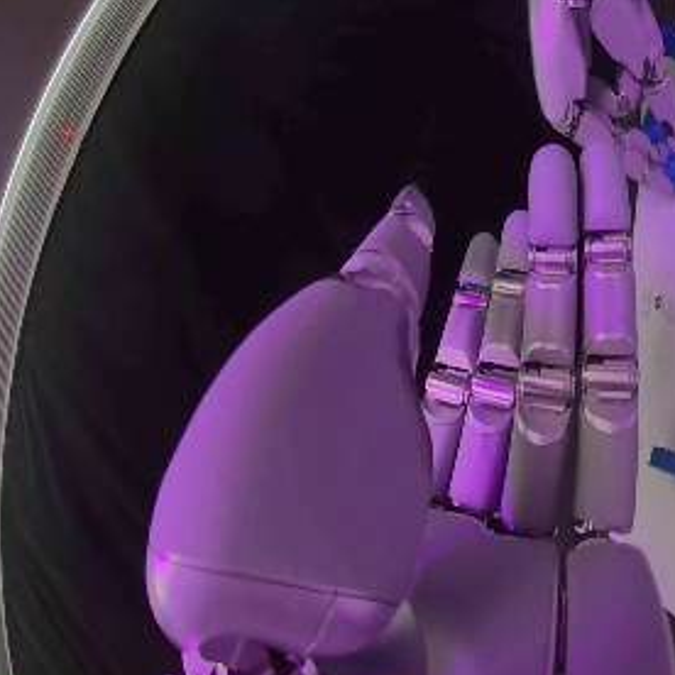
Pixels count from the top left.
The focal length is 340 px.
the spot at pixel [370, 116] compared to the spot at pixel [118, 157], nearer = the spot at pixel [370, 116]
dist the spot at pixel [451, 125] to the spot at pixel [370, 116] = 17.8 centimetres
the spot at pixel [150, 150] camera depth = 82.4 centimetres
